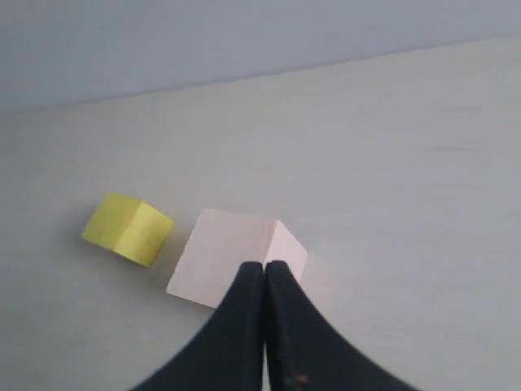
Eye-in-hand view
Input: Is the claim 'the bright yellow cube at column 125, row 226 is not on the right side of the photo' correct? Answer in JSON.
Output: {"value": "yes"}
Input: If the bright yellow cube at column 125, row 226 shifted slightly right in the frame, would the horizontal distance between the bright yellow cube at column 125, row 226 and the large pale wood cube at column 226, row 239 shrink? Answer in JSON.
Output: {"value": "yes"}
